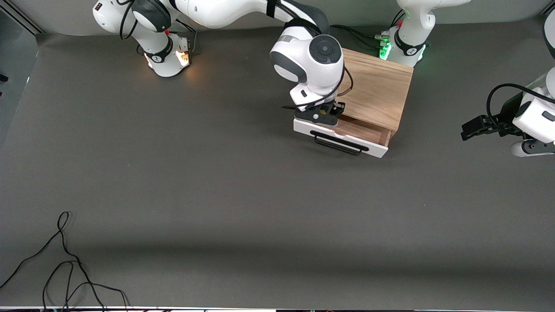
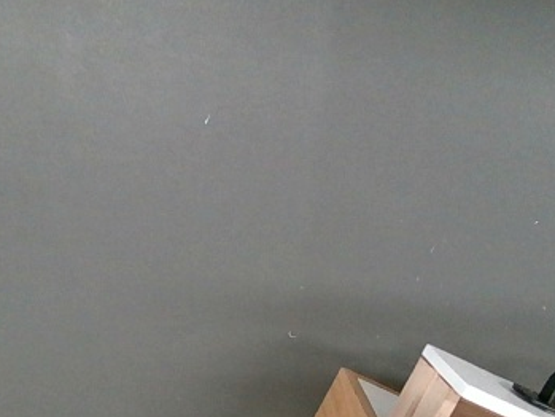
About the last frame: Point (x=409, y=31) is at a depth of 21.1 inches.
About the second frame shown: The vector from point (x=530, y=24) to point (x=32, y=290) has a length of 19.1 inches.
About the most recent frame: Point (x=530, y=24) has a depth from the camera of 21.4 inches.
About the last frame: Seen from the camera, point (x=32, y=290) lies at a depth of 21.1 inches.
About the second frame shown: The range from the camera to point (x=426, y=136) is 21.5 inches.
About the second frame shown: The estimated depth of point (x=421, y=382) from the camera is 16.9 inches.
